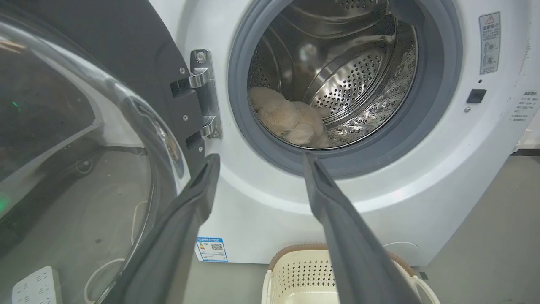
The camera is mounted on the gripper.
[INFO] the surface at column 460, row 289 camera range (centimetres): 49
[INFO] farther item, the surface at column 121, row 225 vs the surface at column 430, row 244: surface at column 430, row 244
[INFO] the surface at column 121, row 225 → the surface at column 460, row 289 length (centimetres): 76
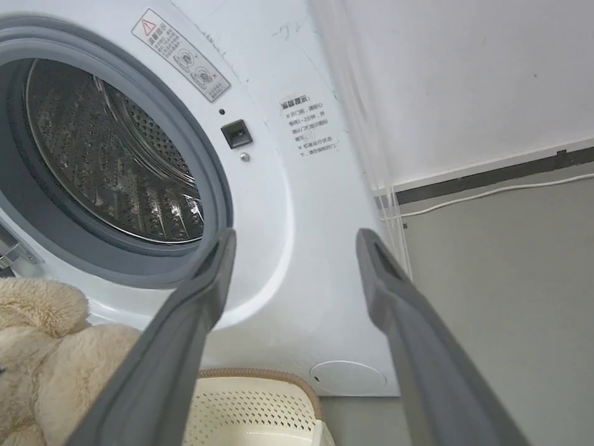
[INFO] the surface at column 302, row 270 camera range (centimetres): 33
[INFO] farther item, the surface at column 254, row 272 vs the surface at column 146, row 218: surface at column 146, row 218
[INFO] the surface at column 254, row 272 → the surface at column 180, row 336 length (centimetres): 31
